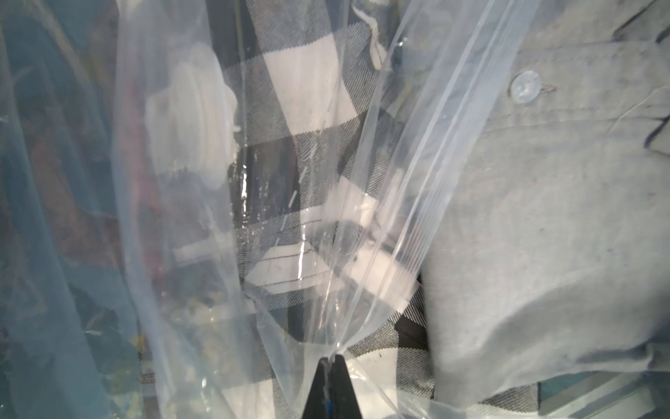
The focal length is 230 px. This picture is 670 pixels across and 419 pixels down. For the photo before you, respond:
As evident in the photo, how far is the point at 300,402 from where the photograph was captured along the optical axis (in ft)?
0.56

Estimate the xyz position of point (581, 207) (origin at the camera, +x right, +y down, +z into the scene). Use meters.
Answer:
(0.121, -0.002, 0.113)

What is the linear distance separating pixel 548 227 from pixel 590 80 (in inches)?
2.51

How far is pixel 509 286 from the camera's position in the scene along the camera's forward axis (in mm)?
126

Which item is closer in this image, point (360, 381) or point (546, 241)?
point (546, 241)

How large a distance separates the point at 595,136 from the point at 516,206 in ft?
0.14

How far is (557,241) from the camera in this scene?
0.386ft

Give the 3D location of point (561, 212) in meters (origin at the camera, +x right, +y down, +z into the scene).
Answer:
(0.112, -0.001, 0.114)

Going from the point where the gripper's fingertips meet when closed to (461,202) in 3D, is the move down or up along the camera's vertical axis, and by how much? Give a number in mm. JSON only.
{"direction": "up", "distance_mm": 56}

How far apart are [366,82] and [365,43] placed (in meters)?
0.02

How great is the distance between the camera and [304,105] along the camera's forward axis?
5.05 inches

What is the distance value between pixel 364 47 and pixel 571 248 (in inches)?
5.64

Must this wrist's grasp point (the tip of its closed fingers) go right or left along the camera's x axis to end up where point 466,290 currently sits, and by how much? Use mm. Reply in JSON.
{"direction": "right", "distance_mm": 74}

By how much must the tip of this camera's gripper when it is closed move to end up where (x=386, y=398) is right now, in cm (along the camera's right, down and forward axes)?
(3.9, 7.3, 7.2)

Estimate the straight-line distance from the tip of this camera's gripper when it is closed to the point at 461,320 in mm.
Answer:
84

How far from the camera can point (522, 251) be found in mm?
120

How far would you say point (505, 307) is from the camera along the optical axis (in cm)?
13.0

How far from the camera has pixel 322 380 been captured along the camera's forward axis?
7.7 cm

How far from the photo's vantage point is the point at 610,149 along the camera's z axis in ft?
0.35

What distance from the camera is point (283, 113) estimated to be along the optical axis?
0.421 feet

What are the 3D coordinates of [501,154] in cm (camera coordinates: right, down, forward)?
(8.1, -2.6, 11.1)

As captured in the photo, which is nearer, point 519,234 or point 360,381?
point 519,234

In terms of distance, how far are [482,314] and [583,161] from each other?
85mm
